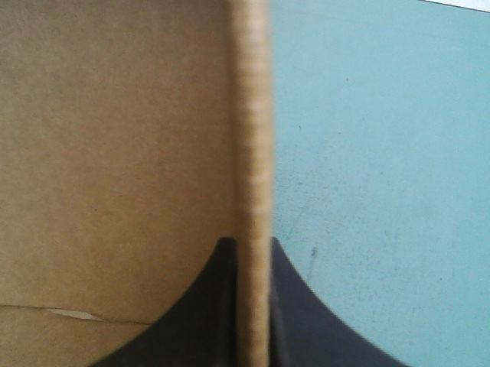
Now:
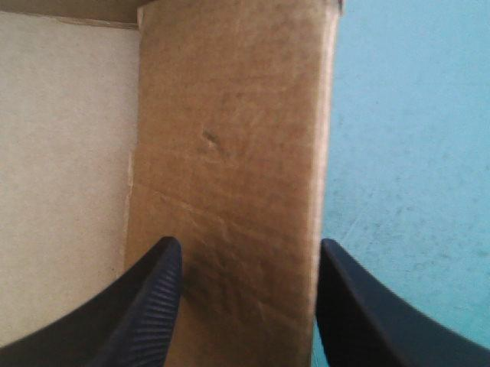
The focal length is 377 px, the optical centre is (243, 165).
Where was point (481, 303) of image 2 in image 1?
[303, 204]
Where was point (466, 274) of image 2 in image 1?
[293, 191]
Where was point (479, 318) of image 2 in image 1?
[303, 212]
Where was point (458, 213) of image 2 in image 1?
[285, 165]
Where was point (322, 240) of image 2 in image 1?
on the gripper
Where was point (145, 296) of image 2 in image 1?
on the gripper
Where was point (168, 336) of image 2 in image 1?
on the gripper
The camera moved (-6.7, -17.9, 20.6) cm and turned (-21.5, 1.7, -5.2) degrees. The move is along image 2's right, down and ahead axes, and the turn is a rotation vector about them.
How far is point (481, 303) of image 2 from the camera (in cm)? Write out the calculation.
Match in image 1: (303, 204)
Lens distortion: small
Without the rotation = (303, 204) rotated by (21.5, -1.7, 5.2) degrees = (296, 65)
Shift in y = 65 - 303 = -238 px
Pixels from centre = 65 - 165 = -100 px
Depth = (focal length * move down - pixels from centre * move ahead) / shift = (377 * (-17.9) - (-100) * 20.6) / (-238) = (-6748.3 - (-2060)) / (-238) = -4688.3 / (-238) = 19.7 cm
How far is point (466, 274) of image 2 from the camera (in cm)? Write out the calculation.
Match in image 1: (293, 191)
Lens distortion: small
Without the rotation = (293, 191) rotated by (21.5, -1.7, 5.2) degrees = (287, 50)
Shift in y = 50 - 274 = -224 px
Pixels from centre = 50 - 165 = -115 px
Depth = (focal length * move down - pixels from centre * move ahead) / shift = (377 * (-17.9) - (-115) * 20.6) / (-224) = (-6748.3 - (-2369)) / (-224) = -4379.3 / (-224) = 19.6 cm
